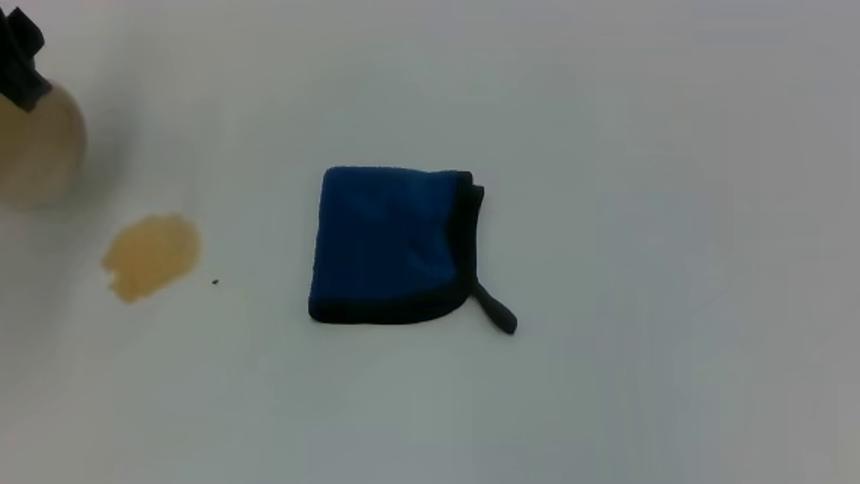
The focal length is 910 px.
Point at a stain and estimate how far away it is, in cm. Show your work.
Pixel: (154, 251)
Opposite edges: (115, 272), (197, 231)
Span in pixels = √((197 - 115)² + (272 - 231)²) = 92 px
True span ≈ 6.0 cm
Depth = focal length × true span / span in pixels = 910 × 6.0 / 92 = 59.3 cm
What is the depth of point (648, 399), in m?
0.537
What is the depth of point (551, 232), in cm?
60.5
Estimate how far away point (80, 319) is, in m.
0.584
